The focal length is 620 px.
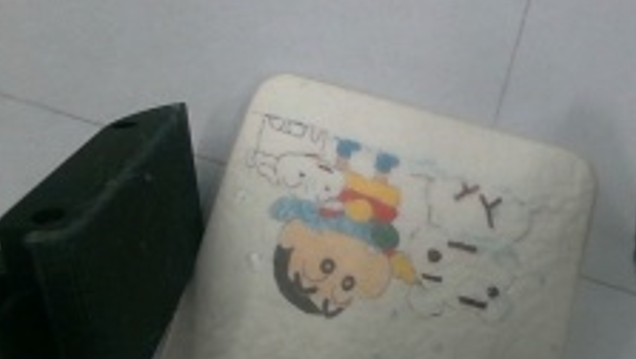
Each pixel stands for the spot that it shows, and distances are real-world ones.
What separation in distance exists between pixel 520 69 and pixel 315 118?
0.122ft

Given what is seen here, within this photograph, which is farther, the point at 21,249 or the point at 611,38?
the point at 611,38

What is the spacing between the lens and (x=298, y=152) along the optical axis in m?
0.100

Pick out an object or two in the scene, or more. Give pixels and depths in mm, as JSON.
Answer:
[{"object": "small cream square card", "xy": [380, 297], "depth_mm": 93}]

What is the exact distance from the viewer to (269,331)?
93 millimetres

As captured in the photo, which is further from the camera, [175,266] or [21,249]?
[175,266]

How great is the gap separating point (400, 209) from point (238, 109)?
0.109 ft

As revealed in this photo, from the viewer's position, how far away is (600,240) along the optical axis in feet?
0.320

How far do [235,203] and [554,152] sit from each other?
52 mm

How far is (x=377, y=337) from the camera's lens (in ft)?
0.300

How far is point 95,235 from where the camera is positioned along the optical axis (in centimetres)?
6.6

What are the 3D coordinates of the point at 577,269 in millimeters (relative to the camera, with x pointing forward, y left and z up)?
(93, -41, -14)

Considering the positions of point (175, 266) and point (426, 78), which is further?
point (426, 78)

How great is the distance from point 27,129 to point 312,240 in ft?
0.173

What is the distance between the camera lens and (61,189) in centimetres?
7.0

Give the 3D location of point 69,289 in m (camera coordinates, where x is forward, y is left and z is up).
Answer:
(0.064, 0.025, -0.011)

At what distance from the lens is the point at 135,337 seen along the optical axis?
0.074 meters

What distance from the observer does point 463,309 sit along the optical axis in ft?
0.300
